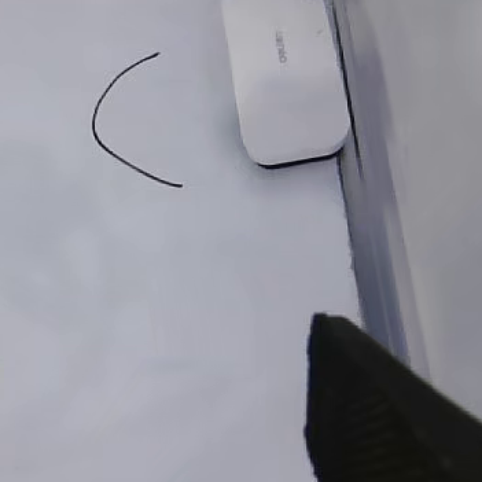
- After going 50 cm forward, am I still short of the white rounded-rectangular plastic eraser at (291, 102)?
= No
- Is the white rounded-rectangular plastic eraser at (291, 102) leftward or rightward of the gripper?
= right
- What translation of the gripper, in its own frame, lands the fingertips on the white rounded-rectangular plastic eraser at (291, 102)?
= 9.1 cm right; 2.6 cm down; 28.1 cm forward
